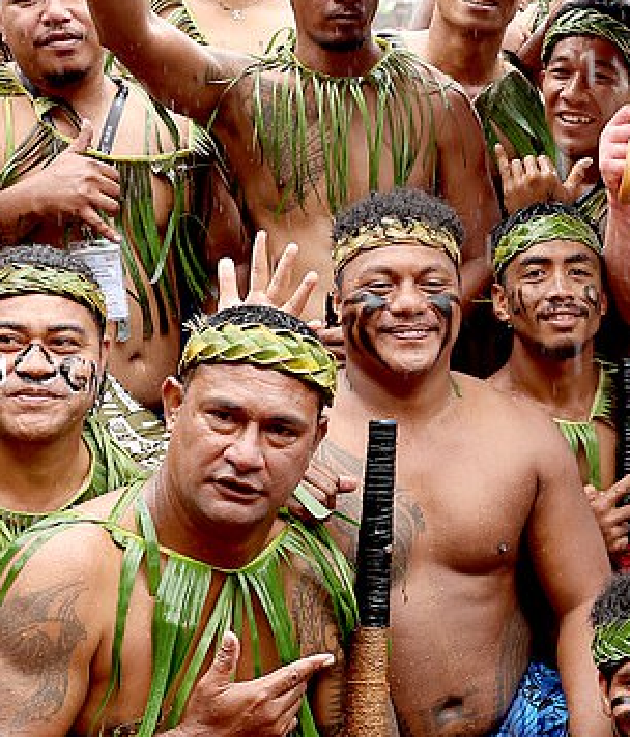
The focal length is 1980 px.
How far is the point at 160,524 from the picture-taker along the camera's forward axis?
348 centimetres

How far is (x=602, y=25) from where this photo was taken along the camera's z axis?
4861mm

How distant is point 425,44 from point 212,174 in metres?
0.85

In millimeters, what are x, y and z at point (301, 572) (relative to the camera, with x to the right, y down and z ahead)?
(-24, 370, 3587)

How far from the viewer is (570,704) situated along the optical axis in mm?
3942

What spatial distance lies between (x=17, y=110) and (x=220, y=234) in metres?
0.56

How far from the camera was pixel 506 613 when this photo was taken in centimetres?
412

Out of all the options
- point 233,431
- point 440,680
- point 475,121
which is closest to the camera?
point 233,431

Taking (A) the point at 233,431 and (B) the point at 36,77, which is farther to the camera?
(B) the point at 36,77

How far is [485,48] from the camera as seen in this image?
500 cm

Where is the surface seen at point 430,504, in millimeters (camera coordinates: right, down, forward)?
(236, 278, 4050)

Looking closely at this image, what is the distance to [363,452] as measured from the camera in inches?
157

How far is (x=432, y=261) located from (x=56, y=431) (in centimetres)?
86

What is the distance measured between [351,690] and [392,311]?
0.81m

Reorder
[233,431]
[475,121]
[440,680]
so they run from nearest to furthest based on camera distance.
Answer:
1. [233,431]
2. [440,680]
3. [475,121]

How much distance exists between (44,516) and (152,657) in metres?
0.40

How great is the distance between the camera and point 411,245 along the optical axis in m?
4.01

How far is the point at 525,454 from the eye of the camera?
13.6 feet

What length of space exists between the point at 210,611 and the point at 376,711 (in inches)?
13.9

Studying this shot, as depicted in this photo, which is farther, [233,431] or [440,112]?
[440,112]

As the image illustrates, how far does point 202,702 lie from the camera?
126 inches

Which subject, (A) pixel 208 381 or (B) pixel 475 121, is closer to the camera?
(A) pixel 208 381

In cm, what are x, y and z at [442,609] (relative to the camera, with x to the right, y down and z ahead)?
(26, 49, 404)
